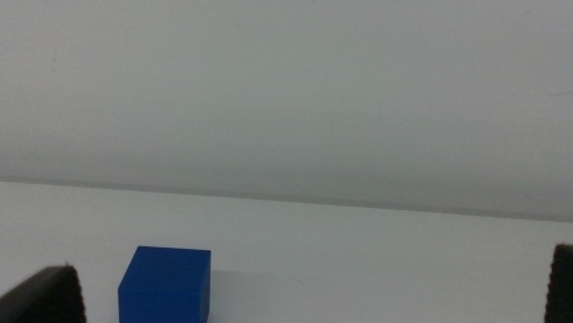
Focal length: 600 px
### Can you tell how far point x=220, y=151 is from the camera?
Around 64.8 cm.

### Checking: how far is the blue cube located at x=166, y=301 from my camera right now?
Around 36.9 cm.

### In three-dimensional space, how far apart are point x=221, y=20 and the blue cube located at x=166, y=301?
Around 31.7 cm.

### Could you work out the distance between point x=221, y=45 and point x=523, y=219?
Around 38.8 cm.

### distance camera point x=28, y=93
Around 62.1 cm.

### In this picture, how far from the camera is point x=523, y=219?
Around 67.9 cm.

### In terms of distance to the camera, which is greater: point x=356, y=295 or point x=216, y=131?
Point x=216, y=131.

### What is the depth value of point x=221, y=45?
Around 60.1 cm.

